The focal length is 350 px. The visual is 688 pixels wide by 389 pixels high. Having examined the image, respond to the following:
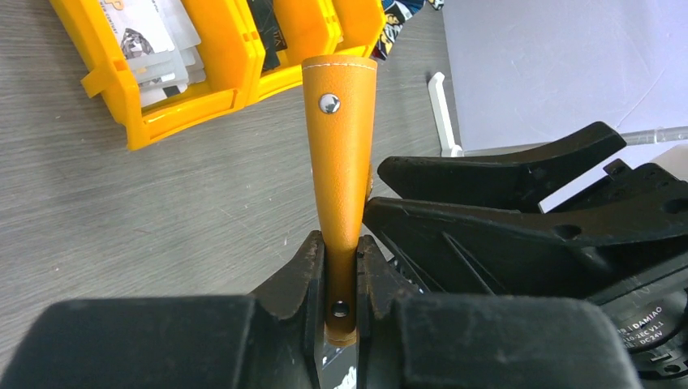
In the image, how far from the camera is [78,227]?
0.276 metres

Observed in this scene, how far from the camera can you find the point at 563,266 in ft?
0.441

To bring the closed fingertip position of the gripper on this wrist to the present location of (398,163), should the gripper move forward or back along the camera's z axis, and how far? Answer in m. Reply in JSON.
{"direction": "forward", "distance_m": 0.046}

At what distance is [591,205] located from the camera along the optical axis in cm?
15.9

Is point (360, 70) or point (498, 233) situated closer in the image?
point (360, 70)

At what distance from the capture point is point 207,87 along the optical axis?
1.173 feet

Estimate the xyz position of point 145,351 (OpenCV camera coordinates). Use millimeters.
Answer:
(-17, 13, 30)

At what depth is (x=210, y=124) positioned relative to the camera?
36.4 centimetres

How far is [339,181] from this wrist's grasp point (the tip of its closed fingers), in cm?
3.8

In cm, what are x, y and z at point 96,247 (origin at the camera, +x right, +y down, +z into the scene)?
(-20.3, 4.2, 28.4)

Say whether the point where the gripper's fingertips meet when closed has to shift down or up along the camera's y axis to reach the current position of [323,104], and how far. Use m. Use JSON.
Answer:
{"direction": "up", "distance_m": 0.047}

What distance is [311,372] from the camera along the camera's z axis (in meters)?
0.085

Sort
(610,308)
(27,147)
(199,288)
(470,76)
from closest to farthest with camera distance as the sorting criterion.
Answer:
(610,308)
(27,147)
(199,288)
(470,76)

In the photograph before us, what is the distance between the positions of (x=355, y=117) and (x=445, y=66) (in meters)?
0.778

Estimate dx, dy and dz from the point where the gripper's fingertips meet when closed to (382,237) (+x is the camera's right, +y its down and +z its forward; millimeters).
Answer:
(20, 1, 9)

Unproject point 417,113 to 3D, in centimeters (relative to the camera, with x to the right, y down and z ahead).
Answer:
(14.7, -16.5, 69.7)

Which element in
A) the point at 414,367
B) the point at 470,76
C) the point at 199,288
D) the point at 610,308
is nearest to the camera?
the point at 414,367

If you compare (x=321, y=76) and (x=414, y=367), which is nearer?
(x=414, y=367)

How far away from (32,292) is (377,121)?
1.589ft

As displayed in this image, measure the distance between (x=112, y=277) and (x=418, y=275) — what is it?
0.266 meters

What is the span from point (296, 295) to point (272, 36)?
38.0 cm

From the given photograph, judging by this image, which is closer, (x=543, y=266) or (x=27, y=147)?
(x=543, y=266)

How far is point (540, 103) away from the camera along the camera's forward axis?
2.479 ft

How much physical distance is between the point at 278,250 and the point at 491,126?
631 millimetres

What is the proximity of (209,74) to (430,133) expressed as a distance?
0.499 metres

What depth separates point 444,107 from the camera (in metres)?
0.753

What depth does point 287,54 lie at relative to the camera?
0.436 metres
